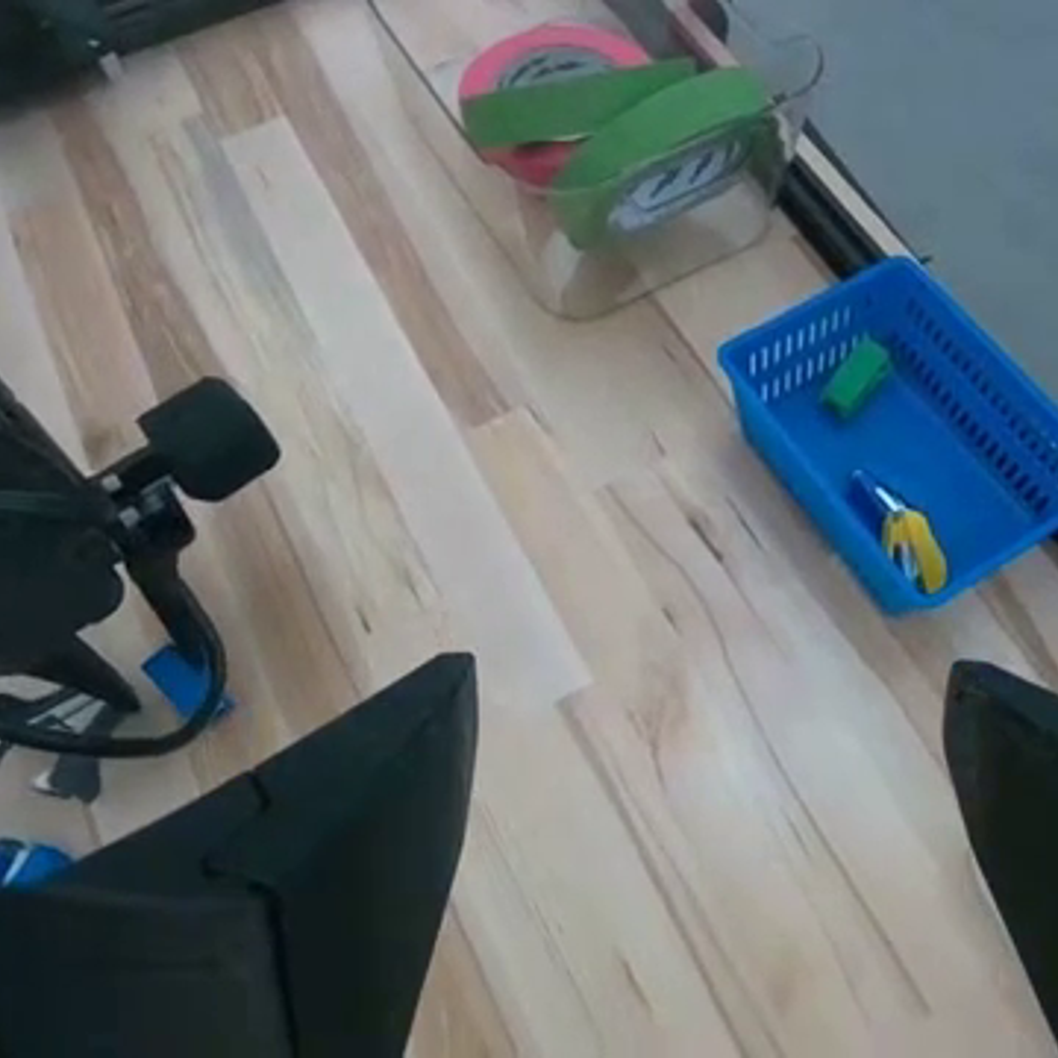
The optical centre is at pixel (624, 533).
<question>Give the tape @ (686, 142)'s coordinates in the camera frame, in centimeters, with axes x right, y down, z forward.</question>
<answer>(2.8, -17.7, 43.1)</answer>
